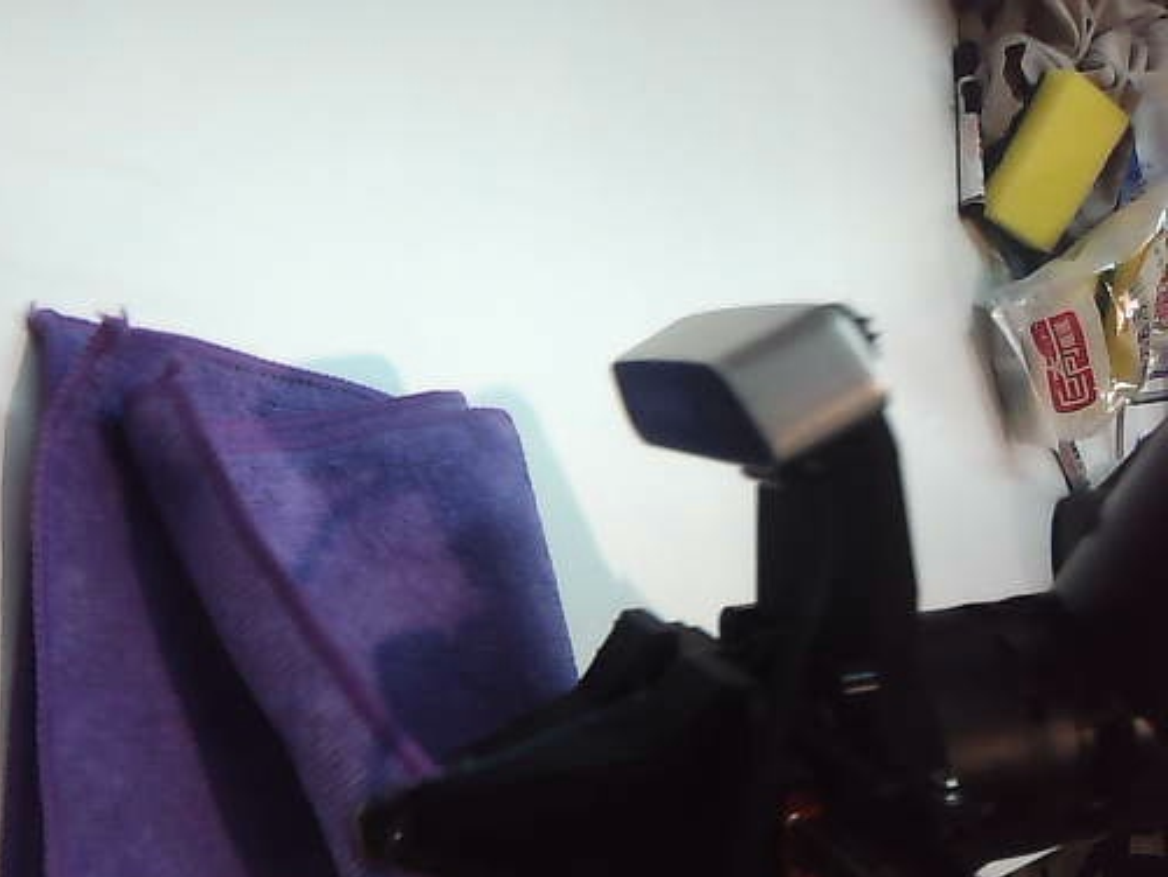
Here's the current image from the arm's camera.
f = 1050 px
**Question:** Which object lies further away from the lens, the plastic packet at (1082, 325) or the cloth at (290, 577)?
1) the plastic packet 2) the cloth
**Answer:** 1)

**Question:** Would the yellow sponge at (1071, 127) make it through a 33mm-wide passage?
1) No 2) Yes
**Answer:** 1)

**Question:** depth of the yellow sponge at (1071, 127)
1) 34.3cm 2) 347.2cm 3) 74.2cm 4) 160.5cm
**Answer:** 3)

